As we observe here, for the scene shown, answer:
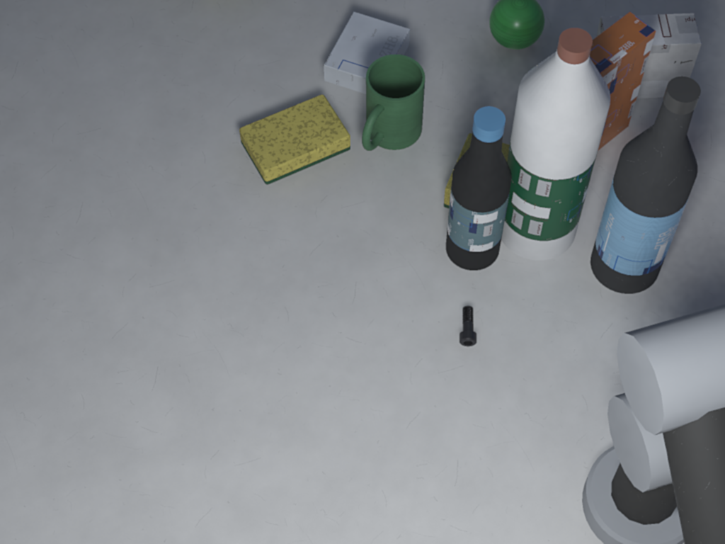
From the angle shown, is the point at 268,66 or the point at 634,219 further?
the point at 268,66

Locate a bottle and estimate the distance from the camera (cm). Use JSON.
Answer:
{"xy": [479, 195], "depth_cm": 124.9}

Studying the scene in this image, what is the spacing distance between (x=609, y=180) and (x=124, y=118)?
1.875ft

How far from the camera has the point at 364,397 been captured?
129.4 cm

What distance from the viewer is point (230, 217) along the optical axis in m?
1.41

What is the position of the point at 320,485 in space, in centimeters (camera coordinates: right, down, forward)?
(-4.2, 21.2, 124.5)

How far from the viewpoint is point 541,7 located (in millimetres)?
1503

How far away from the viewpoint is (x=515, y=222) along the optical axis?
1.33 m

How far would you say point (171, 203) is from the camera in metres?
1.42

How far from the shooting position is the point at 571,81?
1151mm

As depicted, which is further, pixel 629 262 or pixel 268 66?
pixel 268 66

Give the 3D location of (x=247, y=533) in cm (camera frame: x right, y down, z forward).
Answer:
(-11.2, 25.5, 122.0)

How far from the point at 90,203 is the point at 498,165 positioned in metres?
0.48

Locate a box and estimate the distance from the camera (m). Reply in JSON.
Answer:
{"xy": [363, 49], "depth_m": 1.494}

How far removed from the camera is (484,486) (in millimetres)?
1243

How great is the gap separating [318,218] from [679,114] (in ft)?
1.46

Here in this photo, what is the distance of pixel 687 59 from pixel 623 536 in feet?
1.86

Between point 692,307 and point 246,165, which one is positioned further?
point 246,165

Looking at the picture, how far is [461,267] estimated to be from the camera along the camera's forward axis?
1371 mm
